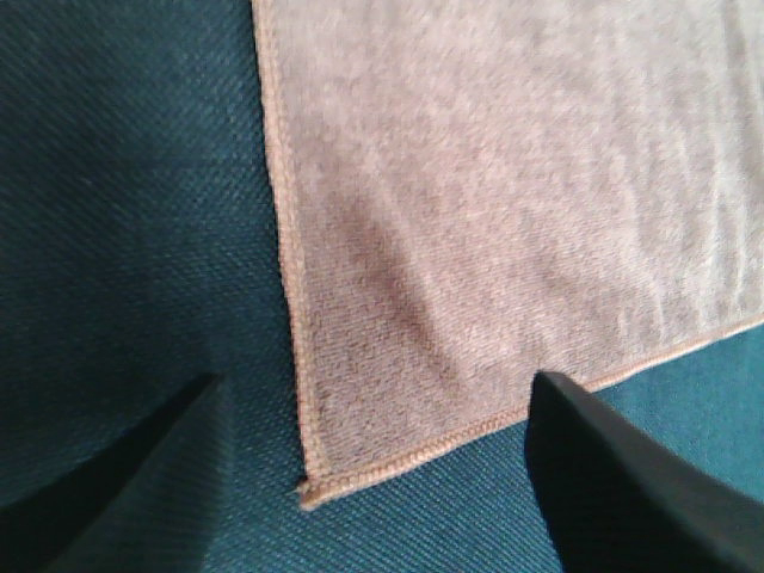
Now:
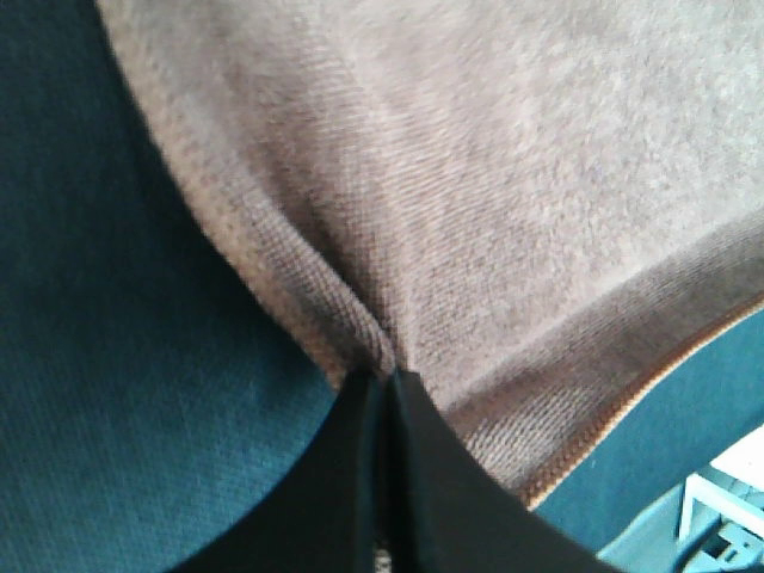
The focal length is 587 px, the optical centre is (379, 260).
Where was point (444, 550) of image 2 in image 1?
on the gripper
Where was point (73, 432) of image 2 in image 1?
out of view
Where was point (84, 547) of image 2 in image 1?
out of view
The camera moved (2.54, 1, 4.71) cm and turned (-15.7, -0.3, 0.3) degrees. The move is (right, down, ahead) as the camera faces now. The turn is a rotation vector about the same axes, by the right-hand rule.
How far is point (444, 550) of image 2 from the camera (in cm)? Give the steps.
Same point in image 1: it moves with the camera, so can't triangulate
Depth ≈ 6.2 cm
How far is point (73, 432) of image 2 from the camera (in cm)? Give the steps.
Same point in image 1: out of view, so can't triangulate
Depth ≈ 11.3 cm
